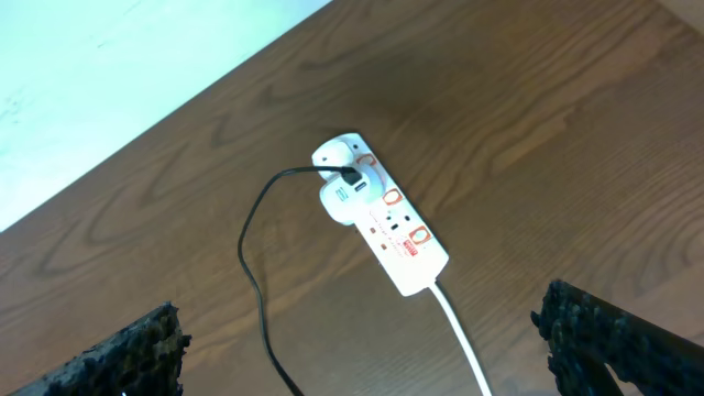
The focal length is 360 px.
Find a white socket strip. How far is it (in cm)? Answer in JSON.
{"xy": [407, 248], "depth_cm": 39.1}
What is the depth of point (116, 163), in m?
0.553
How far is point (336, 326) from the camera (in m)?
0.413
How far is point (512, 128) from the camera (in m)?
0.426
